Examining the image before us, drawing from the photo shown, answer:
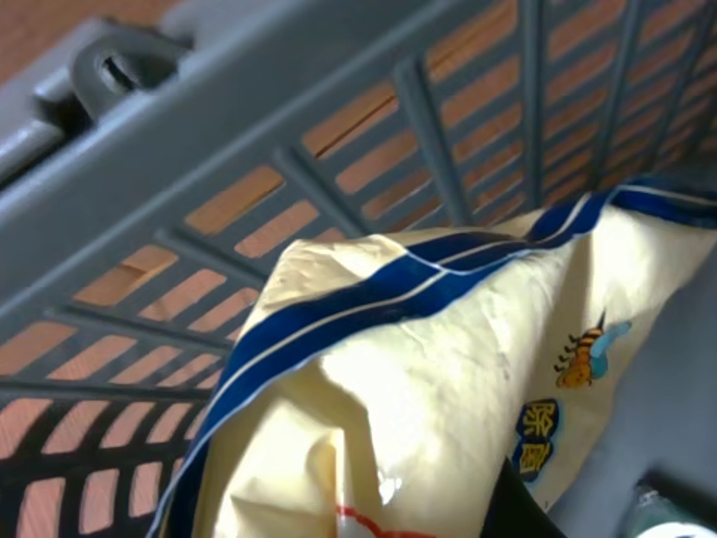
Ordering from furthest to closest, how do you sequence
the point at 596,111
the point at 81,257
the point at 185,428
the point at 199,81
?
1. the point at 185,428
2. the point at 596,111
3. the point at 81,257
4. the point at 199,81

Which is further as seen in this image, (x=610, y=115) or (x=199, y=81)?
(x=610, y=115)

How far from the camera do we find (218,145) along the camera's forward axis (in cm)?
11.1

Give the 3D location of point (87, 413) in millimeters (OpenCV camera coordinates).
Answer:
(-102, 54, 189)

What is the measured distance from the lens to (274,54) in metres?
0.099

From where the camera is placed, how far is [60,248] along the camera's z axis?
0.376ft

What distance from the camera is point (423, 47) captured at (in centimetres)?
11.4

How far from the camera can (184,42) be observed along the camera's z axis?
9.3cm

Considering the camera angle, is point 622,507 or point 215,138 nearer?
point 215,138

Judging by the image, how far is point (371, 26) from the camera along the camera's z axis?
10.4 centimetres

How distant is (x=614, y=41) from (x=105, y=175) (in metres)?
0.152

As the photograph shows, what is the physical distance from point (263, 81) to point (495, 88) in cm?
7.3

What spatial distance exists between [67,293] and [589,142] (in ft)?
0.664

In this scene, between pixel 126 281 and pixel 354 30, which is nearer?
pixel 354 30

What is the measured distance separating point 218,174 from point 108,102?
2.9cm

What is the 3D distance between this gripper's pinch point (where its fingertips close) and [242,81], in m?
0.078

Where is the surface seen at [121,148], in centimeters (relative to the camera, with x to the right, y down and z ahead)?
(-4.7, -2.4, 10.0)

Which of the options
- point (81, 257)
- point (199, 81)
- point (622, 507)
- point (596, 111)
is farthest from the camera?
point (622, 507)

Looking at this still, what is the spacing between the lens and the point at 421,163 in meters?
0.157

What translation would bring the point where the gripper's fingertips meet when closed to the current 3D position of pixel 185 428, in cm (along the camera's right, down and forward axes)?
(-8.6, 4.1, 13.7)

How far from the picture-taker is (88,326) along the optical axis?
0.144m

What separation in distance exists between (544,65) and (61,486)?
0.223m

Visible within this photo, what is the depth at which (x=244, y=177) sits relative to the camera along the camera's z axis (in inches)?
4.86

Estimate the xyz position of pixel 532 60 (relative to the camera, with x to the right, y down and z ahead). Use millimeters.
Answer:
(51, -61, 138)

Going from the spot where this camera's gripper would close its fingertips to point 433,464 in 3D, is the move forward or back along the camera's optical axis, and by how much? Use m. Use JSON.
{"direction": "back", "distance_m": 0.031}

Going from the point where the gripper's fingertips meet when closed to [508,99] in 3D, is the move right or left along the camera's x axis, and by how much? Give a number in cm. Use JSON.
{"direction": "right", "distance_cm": 4.2}

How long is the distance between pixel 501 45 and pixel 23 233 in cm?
12.2
